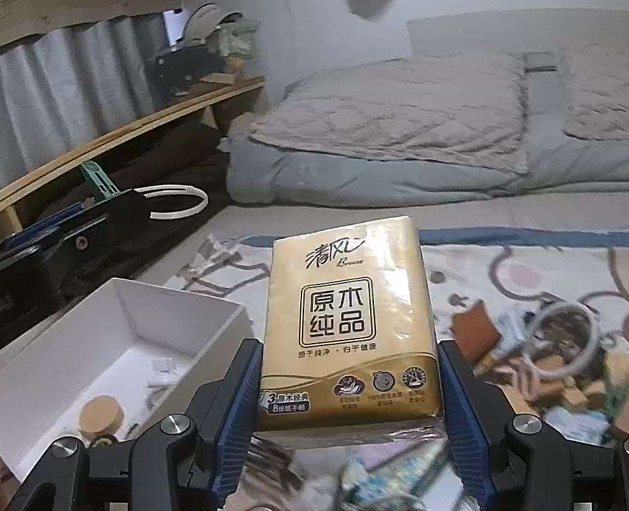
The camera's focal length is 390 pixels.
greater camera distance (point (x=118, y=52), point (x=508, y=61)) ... point (x=118, y=52)
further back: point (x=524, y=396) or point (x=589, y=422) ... point (x=524, y=396)
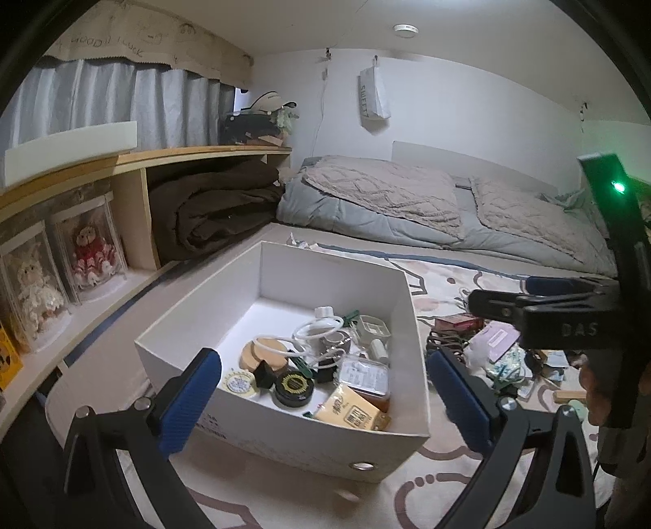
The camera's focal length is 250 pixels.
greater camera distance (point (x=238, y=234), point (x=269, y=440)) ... point (x=238, y=234)
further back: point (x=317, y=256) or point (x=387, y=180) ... point (x=387, y=180)
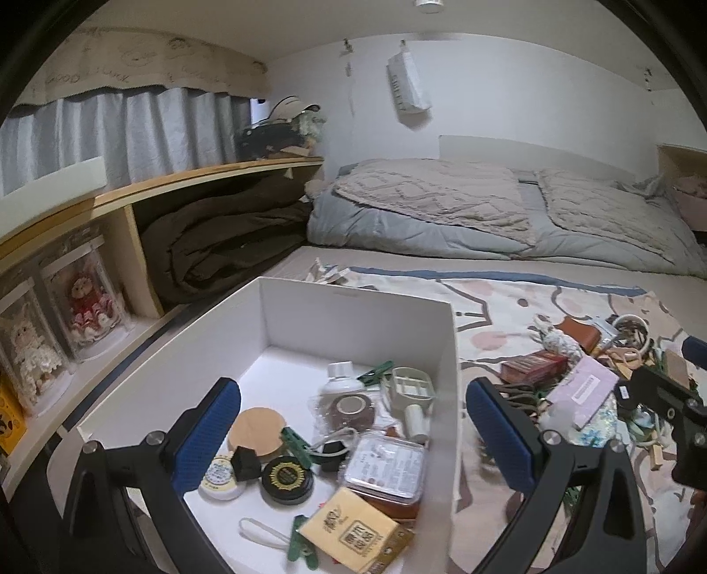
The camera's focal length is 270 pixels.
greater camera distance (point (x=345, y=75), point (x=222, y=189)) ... point (x=345, y=75)
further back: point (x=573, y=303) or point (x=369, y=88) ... point (x=369, y=88)
